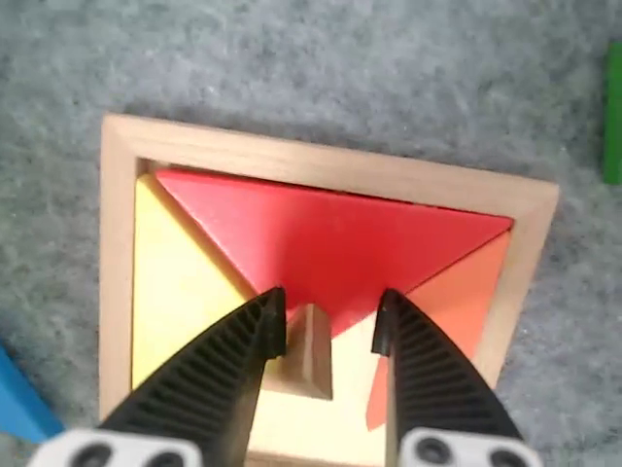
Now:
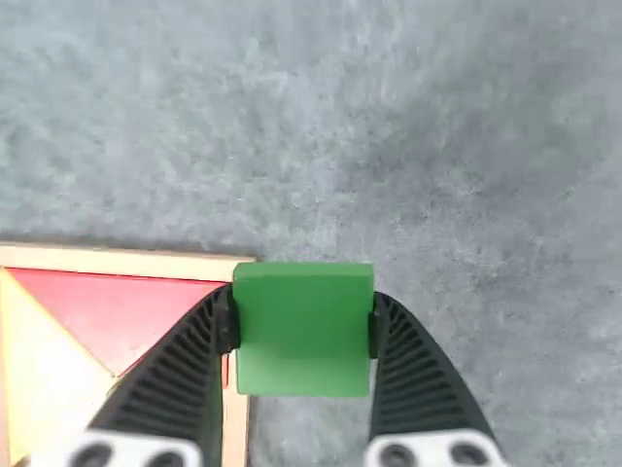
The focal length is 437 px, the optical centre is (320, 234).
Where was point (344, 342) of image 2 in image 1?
out of view
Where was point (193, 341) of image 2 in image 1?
on the gripper
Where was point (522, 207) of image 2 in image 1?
out of view
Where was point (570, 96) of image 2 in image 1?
out of view
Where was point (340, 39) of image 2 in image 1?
out of view
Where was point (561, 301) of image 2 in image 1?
out of view
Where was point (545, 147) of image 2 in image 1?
out of view
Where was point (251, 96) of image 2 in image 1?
out of view
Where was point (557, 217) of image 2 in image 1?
out of view
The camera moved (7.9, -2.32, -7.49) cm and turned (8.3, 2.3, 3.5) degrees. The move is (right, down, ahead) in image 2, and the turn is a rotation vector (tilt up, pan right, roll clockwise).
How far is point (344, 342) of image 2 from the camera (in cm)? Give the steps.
Same point in image 1: out of view, so can't triangulate
Depth ≈ 12.6 cm
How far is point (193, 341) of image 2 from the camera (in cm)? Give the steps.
Same point in image 1: it moves with the camera, so can't triangulate
Depth ≈ 10.6 cm
